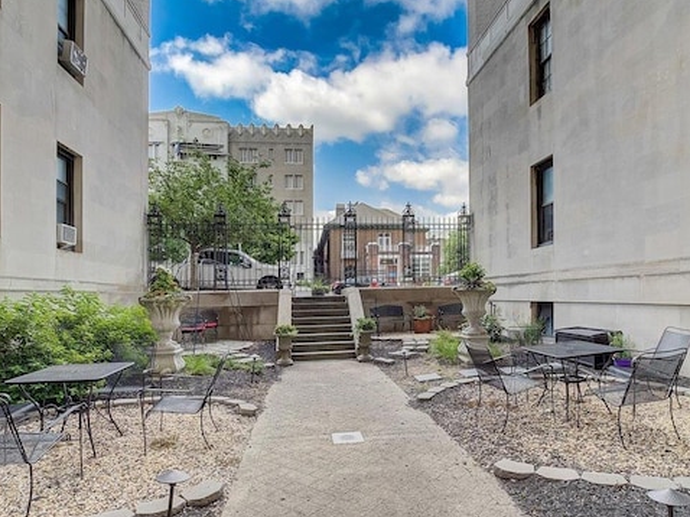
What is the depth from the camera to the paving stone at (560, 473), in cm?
353.1
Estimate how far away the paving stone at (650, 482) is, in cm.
333.0
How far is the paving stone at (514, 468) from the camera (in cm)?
362.1
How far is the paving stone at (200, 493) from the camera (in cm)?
327.3
